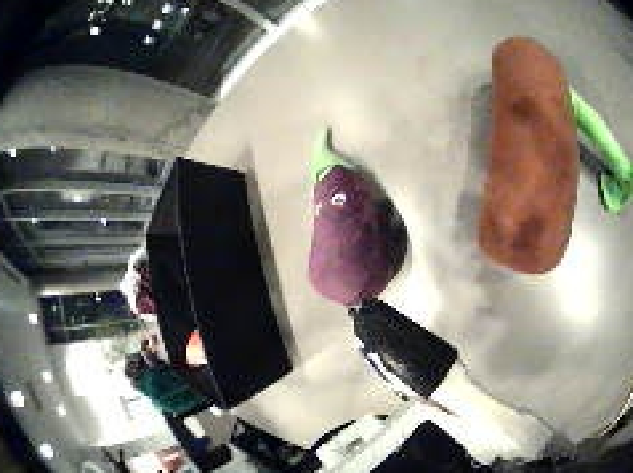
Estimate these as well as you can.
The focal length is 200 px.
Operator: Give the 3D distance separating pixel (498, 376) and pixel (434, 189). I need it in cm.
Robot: approximately 21.8 centimetres
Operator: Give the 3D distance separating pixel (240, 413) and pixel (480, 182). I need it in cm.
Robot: approximately 77.9 centimetres
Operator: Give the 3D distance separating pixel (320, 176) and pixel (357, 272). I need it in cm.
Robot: approximately 11.0 centimetres
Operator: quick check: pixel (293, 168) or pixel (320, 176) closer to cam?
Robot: pixel (320, 176)
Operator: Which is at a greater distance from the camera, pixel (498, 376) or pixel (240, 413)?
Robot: pixel (240, 413)
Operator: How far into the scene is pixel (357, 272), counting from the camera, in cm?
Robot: approximately 16.4 centimetres
